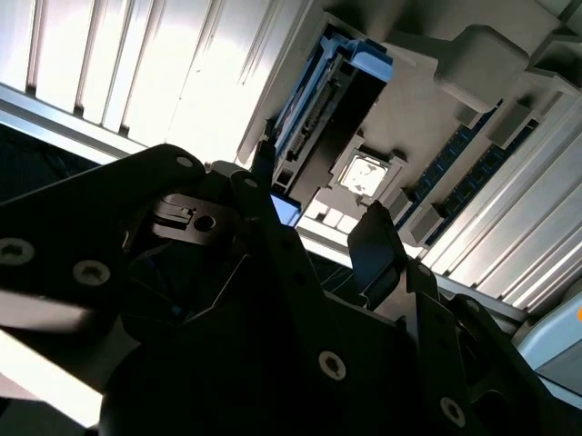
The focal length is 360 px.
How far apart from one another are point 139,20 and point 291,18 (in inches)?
4.60

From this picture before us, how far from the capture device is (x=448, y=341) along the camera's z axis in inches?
3.42

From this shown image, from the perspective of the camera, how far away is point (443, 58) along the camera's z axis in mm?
164

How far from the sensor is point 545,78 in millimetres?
261

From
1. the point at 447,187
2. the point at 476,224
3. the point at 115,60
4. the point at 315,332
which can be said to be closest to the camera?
the point at 315,332

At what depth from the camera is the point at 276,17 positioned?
0.272 metres

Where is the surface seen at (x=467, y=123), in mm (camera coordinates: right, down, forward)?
(142, -74, 285)

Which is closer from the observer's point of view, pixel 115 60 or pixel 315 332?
pixel 315 332

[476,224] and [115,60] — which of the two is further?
[476,224]

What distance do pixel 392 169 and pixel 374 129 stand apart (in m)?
0.039

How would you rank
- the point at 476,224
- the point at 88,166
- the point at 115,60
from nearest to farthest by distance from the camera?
the point at 115,60 < the point at 476,224 < the point at 88,166

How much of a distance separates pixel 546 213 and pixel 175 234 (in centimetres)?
38.4

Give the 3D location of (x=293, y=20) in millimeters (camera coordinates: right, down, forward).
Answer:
(3, -150, 273)

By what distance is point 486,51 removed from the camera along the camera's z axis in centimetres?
15.0

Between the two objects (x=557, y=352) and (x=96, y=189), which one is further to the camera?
(x=557, y=352)

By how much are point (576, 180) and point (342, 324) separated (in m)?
0.368

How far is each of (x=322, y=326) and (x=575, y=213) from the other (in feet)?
1.305

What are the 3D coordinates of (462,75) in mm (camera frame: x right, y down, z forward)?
(75, -61, 155)

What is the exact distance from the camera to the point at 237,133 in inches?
12.57

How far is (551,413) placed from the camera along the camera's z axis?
0.288 ft

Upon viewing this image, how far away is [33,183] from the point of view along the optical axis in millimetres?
1242

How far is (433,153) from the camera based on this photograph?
31.9 centimetres

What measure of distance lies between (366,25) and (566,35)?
14.4 cm
